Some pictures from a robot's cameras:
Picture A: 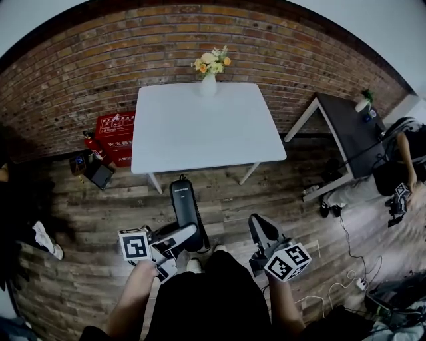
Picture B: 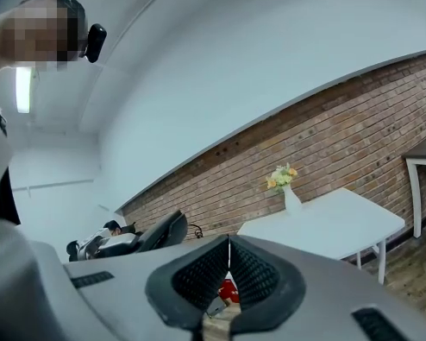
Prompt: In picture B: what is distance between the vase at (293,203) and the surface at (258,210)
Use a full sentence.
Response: The distance of the vase at (293,203) from the surface at (258,210) is about 0.310 metres.

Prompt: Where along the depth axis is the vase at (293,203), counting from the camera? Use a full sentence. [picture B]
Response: The range from the camera to the vase at (293,203) is 0.663 metres.

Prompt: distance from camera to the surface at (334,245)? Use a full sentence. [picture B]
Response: Seen from the camera, the surface at (334,245) lies at a depth of 0.285 metres.

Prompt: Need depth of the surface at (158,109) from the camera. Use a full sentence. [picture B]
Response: The photo places the surface at (158,109) at a depth of 1.226 metres.

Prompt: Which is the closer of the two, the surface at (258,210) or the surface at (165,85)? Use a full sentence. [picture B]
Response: Measured from the camera, the closer of the surface at (258,210) and the surface at (165,85) is the surface at (258,210).

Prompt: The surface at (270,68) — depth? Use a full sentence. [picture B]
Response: The estimated depth of the surface at (270,68) from the camera is 0.678 metres.

